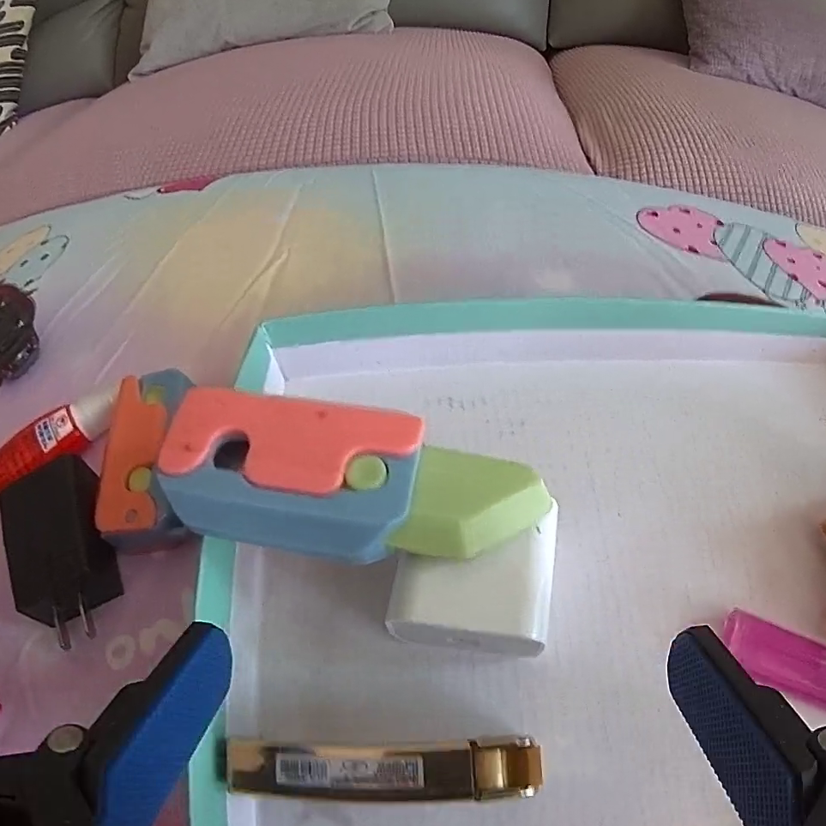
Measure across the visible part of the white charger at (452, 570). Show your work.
True size ~ 3.9 cm
Endpoints: (398, 565), (552, 580)
Size in pixels = sqrt((552 - 398)**2 + (580 - 565)**2) = 155 px
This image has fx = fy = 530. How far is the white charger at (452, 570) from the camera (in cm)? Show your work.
Depth = focal length * true size / size in pixels = 530 * 3.9 / 155 = 13.3 cm
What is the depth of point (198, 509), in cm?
12.3
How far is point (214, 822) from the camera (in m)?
0.103
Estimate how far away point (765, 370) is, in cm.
20.0
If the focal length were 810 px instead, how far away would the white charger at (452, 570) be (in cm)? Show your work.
Depth = focal length * true size / size in pixels = 810 * 3.9 / 155 = 20.4 cm
